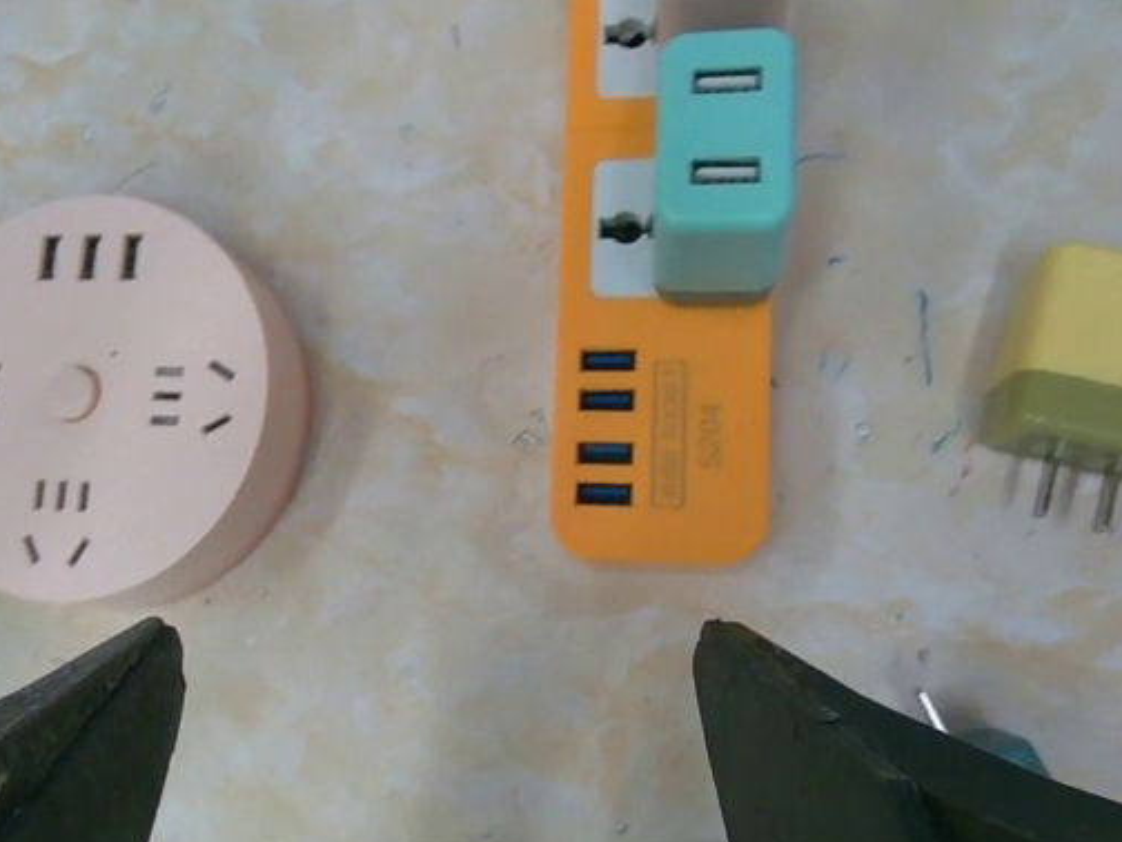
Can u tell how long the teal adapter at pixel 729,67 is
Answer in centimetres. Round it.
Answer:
5
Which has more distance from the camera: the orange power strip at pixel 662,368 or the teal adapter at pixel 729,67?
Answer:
orange power strip
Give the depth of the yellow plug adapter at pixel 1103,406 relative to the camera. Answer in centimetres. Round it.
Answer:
21
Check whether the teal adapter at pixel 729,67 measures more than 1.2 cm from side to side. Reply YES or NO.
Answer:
YES
